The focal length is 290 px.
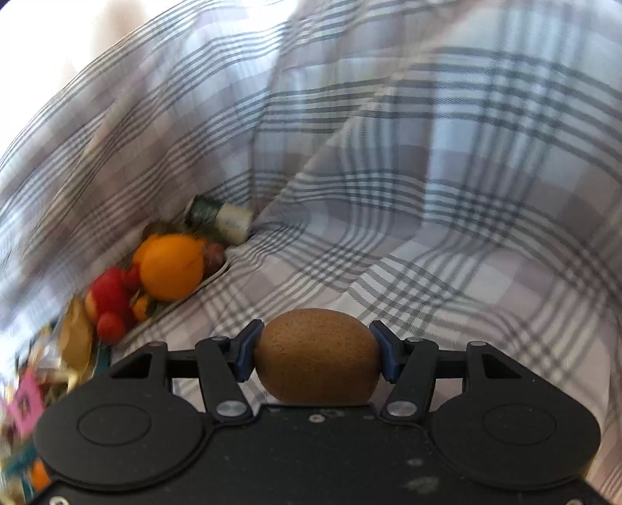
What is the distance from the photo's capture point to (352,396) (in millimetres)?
102

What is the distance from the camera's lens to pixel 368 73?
198 mm

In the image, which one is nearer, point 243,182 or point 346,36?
point 346,36

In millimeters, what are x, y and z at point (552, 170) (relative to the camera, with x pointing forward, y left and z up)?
(125, -137, 50)

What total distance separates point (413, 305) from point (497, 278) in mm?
61

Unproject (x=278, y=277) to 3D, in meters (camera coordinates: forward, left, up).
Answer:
(0.274, 0.039, -0.020)

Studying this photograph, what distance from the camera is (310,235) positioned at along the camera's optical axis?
1.038 ft

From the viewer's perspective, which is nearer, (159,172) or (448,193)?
(448,193)

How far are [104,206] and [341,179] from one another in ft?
1.105

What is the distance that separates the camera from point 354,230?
282 millimetres

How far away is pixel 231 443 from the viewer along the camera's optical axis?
0.150ft

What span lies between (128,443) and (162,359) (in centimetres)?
3.8

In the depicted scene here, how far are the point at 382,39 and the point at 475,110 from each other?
0.325 feet

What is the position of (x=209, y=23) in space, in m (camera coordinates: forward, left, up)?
(0.267, 0.143, 0.303)

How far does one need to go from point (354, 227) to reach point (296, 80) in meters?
0.168

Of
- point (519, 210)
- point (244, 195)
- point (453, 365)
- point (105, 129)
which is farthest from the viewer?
point (244, 195)

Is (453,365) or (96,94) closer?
(453,365)

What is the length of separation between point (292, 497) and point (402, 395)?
1.45 inches

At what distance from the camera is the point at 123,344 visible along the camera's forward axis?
251mm

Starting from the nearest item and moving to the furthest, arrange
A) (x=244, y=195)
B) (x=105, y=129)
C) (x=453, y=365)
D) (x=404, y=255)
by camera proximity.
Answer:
(x=453, y=365), (x=404, y=255), (x=105, y=129), (x=244, y=195)

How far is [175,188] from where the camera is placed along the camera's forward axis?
37.5cm

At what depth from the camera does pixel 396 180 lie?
8.40 inches

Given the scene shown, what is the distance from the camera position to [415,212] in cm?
22.8
